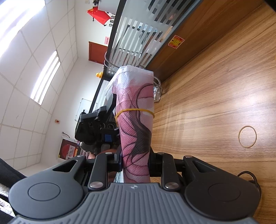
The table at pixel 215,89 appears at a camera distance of 0.32 m.
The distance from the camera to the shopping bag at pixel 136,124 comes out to 0.10 m.
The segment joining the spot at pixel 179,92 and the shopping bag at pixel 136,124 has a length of 0.48 m.
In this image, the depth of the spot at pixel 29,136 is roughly 2.27 m.
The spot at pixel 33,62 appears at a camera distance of 1.69 m.
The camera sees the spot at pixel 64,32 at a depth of 2.17 m.
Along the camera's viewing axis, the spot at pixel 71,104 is 3.57 m out.
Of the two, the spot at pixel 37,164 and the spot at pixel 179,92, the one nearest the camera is the spot at pixel 179,92.
